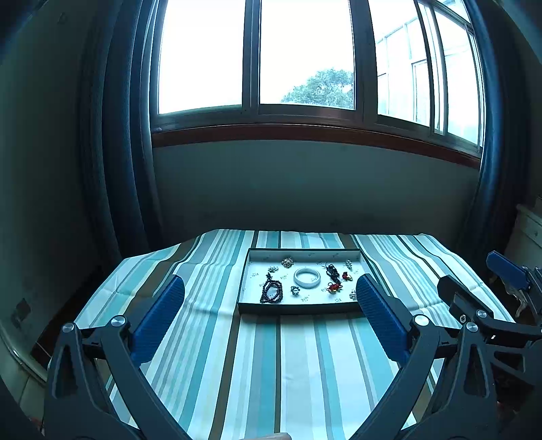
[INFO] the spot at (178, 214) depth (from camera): 100.5 centimeters.
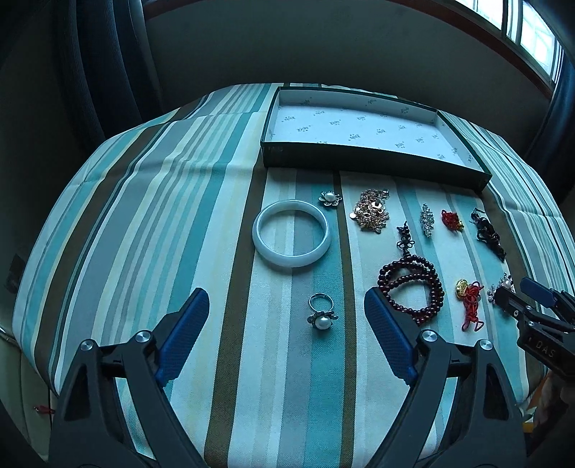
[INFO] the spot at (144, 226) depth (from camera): 20.4 centimeters.
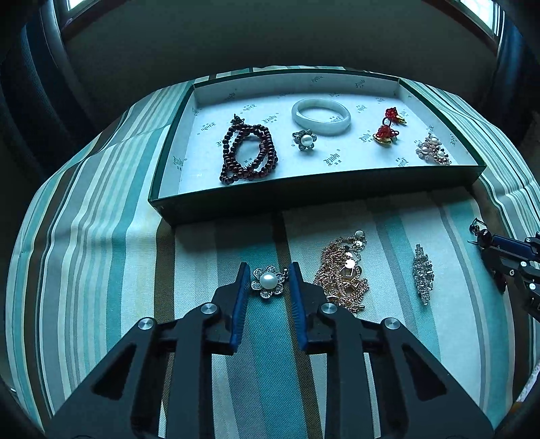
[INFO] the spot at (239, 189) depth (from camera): 12.4 centimeters.
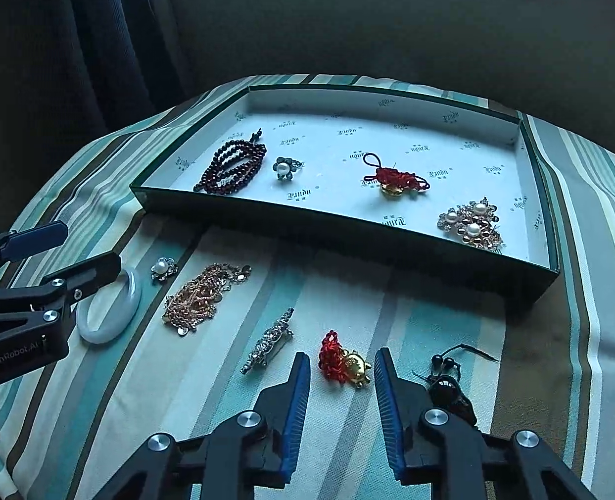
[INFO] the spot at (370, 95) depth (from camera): 30.3 centimeters.
